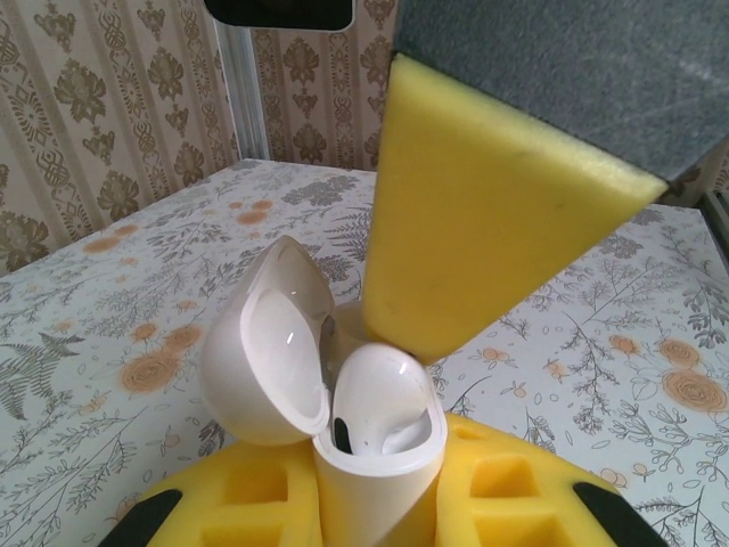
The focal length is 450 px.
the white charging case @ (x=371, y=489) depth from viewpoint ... 6.0 centimeters.
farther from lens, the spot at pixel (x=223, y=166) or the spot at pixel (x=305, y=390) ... The spot at pixel (x=223, y=166).
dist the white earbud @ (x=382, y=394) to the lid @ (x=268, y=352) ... 1.8 centimeters.
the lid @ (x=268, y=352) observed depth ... 6.3 centimeters.
